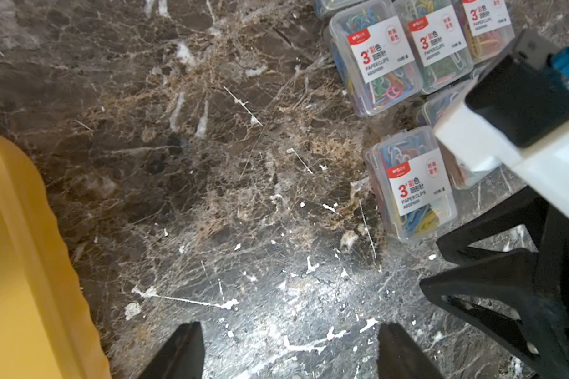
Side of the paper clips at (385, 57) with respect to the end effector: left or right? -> Hmm, right.
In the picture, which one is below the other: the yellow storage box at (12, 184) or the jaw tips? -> In the picture, the jaw tips are below the yellow storage box at (12, 184).
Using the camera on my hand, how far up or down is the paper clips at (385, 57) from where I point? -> Nudge it 2.1 inches up.
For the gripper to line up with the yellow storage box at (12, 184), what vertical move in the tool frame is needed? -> About 1.3 inches up.
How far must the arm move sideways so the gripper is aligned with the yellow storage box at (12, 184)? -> Roughly 3.9 inches left for the yellow storage box at (12, 184).
